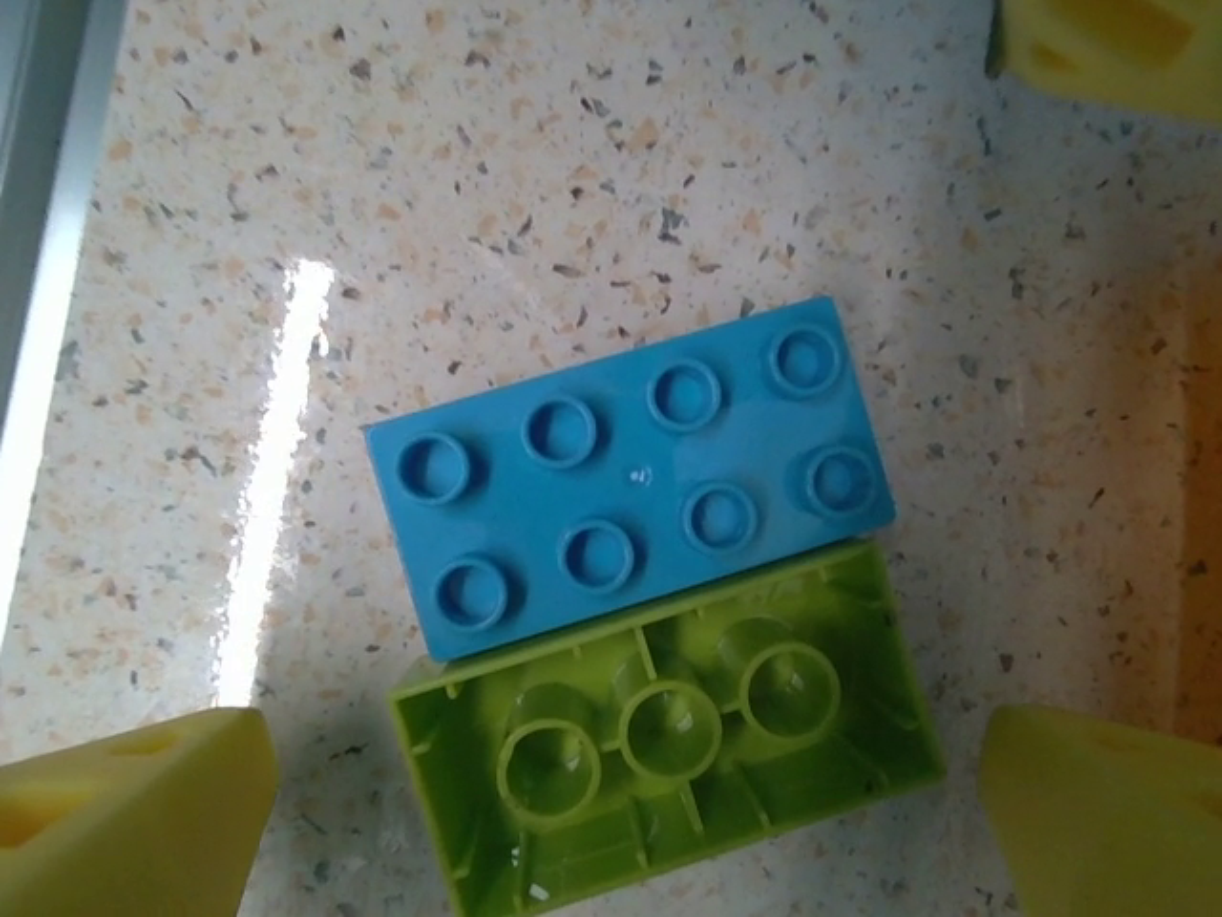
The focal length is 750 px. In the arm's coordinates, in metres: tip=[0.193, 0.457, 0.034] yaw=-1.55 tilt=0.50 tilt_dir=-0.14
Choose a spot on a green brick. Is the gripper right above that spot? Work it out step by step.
Green brick: at (587, 759)
Spot straight below the gripper: (624, 741)
Error right in the picture ≈ -0.004 m
Error up in the picture ≈ -0.003 m
Picture right, in the arm's axes = (cos(yaw), sin(yaw)) = (cos(-1.55), sin(-1.55)) = (0.021, -1.000)
Picture up, in the arm's axes = (-sin(yaw), cos(yaw)) = (1.000, 0.021)
Move = error right × picture right + error up × picture up = -0.004 × (0.021, -1.000) + (-0.003) × (1.000, 0.021) = (-0.003, 0.004) m
New position = tip + move = (0.193, 0.457) + (-0.003, 0.004) = (0.190, 0.461) m
Distance to move = √((-0.003)² + 0.004²) = 0.005 m
Lined up (within 0.02 m)? 0.005 < 0.02, so yes
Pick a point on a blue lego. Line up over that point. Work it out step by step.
Blue lego: at (575, 495)
Spot straight below the gripper: (624, 741)
Error right in the picture ≈ -0.005 m
Error up in the picture ≈ 0.030 m
Picture right, in the arm's axes = (cos(yaw), sin(yaw)) = (cos(-1.55), sin(-1.55)) = (0.021, -1.000)
Picture up, in the arm's axes = (-sin(yaw), cos(yaw)) = (1.000, 0.021)
Move = error right × picture right + error up × picture up = -0.005 × (0.021, -1.000) + 0.030 × (1.000, 0.021) = (0.030, 0.006) m
New position = tip + move = (0.193, 0.457) + (0.030, 0.006) = (0.223, 0.463) m
Distance to move = √(0.030² + 0.006²) = 0.031 m
Already lined up (within 0.02 m)? 0.031 ≥ 0.02, so no
